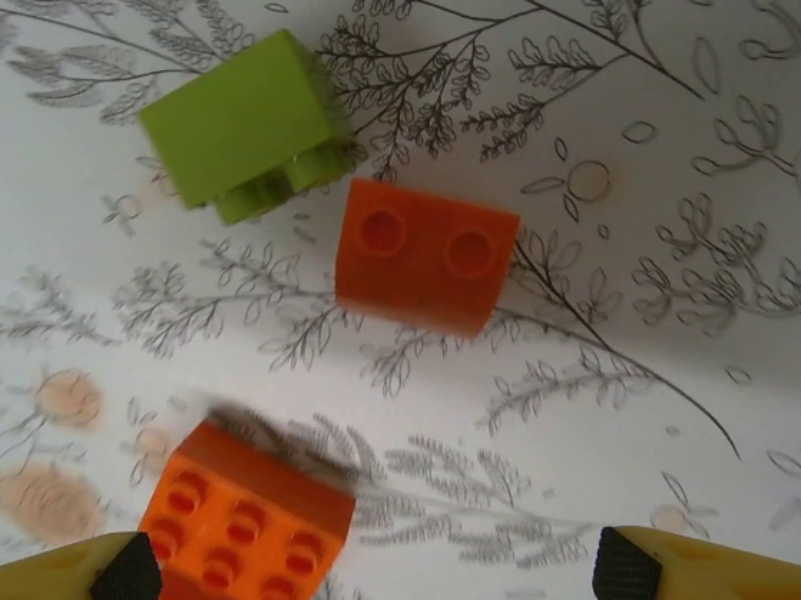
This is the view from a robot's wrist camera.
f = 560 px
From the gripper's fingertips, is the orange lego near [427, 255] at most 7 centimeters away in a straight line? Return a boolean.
true
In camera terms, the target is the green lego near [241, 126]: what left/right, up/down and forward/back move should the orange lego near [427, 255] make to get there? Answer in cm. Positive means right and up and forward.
[-3.3, 2.2, -0.4]
